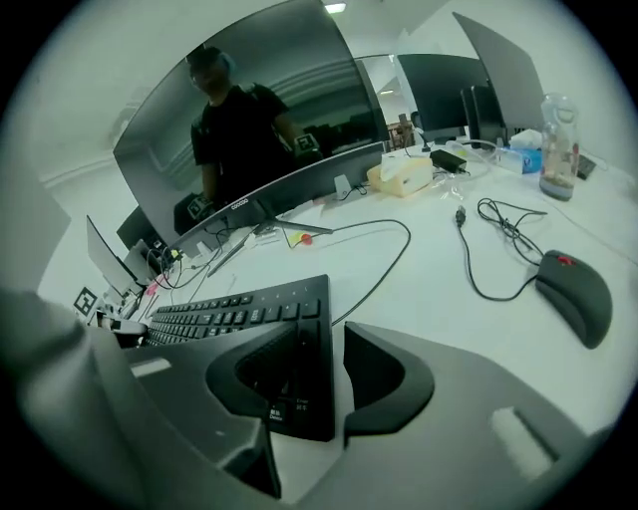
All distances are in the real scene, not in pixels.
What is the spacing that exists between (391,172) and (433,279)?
0.743 feet

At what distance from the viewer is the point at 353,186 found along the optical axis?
0.418 metres

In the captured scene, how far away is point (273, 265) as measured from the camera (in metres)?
0.282

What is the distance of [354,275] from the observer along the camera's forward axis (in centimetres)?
19.4

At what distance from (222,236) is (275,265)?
1.179ft

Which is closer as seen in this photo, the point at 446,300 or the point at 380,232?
the point at 446,300

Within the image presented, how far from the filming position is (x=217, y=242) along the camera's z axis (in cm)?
51.1

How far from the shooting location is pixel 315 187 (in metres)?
0.413

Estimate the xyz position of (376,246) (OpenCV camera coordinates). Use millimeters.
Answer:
(83, -6, 215)

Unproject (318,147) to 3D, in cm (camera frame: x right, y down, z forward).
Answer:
(-0.3, -19.1, 24.7)

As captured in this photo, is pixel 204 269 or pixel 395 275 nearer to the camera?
pixel 395 275

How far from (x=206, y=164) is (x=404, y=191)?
1.354 ft

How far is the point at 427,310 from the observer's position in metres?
0.123

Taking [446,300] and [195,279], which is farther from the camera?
[195,279]

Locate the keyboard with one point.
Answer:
(248, 320)

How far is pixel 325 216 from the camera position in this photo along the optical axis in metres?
0.341

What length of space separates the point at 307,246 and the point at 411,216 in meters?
0.192

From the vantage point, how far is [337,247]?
0.247 metres
